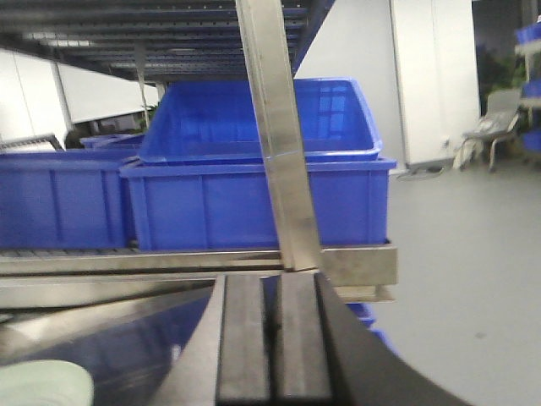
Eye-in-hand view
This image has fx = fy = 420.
At what distance from the camera does the spot at (208, 198) appear (mm)? Tell me briefly.
Around 711 millimetres.

The spot at (521, 359) is less than 620 millimetres from camera, true?
No.

Could you check which is nearer to the camera, the spot at (211, 189) or the spot at (430, 342)? Tell me briefly.
The spot at (211, 189).

